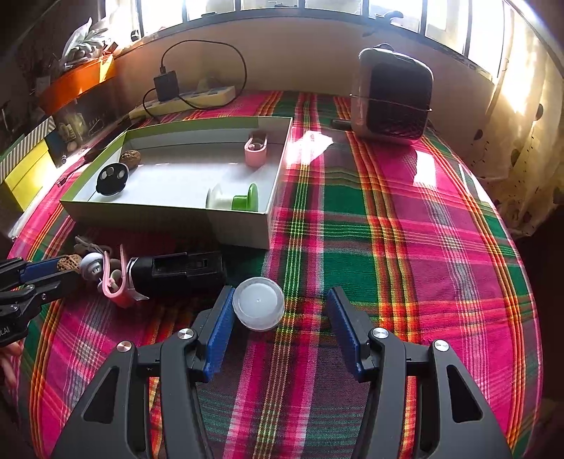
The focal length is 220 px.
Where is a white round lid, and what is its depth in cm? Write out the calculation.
Position in the image: (259, 308)
Endpoints: (258, 276), (258, 331)
Span in pixels = 331 - 276 = 55 px
True span: about 2.9 cm
Depth = focal length * true span / span in pixels = 220 * 2.9 / 55 = 11.6 cm
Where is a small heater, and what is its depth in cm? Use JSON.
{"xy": [391, 99], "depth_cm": 20.0}
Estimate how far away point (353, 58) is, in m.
0.333
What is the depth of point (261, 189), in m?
0.185
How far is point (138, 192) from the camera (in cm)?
19.0
